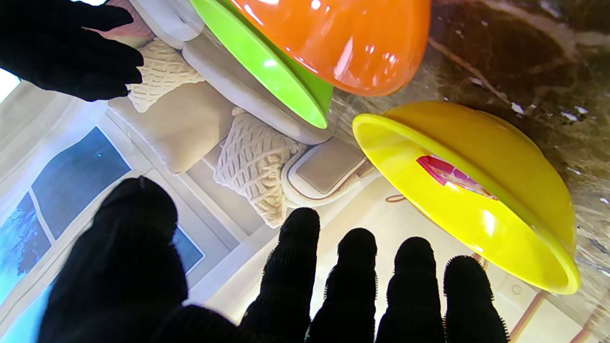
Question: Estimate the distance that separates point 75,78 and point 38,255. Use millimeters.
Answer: Around 540 millimeters

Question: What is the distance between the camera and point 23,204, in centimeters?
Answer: Around 68.5 centimeters

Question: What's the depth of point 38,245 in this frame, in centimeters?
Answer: Around 62.4 centimeters

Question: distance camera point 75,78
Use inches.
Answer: Around 10.4 inches

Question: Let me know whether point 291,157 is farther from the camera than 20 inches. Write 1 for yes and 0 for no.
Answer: 1

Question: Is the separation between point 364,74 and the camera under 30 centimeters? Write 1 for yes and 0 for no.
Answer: 1

